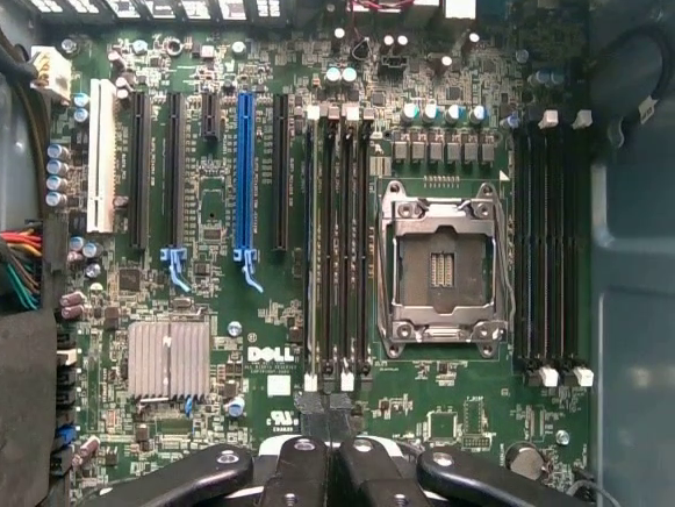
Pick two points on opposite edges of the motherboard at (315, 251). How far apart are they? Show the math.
Physical span ≈ 30.6 cm
Edges: (68, 256), (588, 247)
Apparent span = sqrt((588 - 68)^2 + (256 - 247)^2) = 520 px
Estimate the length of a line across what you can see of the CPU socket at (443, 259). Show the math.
Physical span ≈ 8.5 cm
Edges: (443, 198), (443, 342)
Apparent span = 342 - 198 = 144 px
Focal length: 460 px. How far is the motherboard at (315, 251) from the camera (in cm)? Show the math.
Distance = focal length * physical span / apparent span = 460 * 30.6 / 520 = 27.1 cm
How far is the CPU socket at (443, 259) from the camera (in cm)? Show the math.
Distance = focal length * physical span / apparent span = 460 * 8.5 / 144 = 27.2 cm
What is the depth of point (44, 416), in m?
0.231
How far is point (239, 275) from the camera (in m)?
0.270
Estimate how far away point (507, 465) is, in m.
0.270
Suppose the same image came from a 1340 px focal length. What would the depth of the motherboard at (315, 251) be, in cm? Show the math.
Distance = focal length * physical span / apparent span = 1340 * 30.6 / 520 = 78.9 cm
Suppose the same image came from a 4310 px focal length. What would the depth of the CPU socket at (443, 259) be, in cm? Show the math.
Distance = focal length * physical span / apparent span = 4310 * 8.5 / 144 = 254.4 cm
